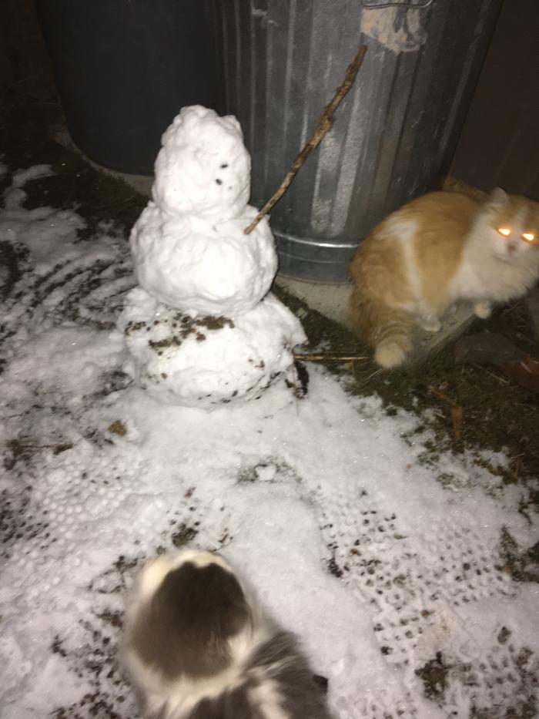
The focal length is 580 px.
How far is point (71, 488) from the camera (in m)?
1.187
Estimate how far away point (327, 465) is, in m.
1.244
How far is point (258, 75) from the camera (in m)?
1.160
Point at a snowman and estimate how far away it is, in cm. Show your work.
Position in the image: (204, 277)
Endpoints: (195, 105), (213, 406)
Size in the image = √((213 − 195)² + (406 − 105)²) = 302 px
Real size ≈ 57.0 cm
Distance from the camera = focal length × real size / size in the image = 580 × 57.0 / 302 = 109.5 cm
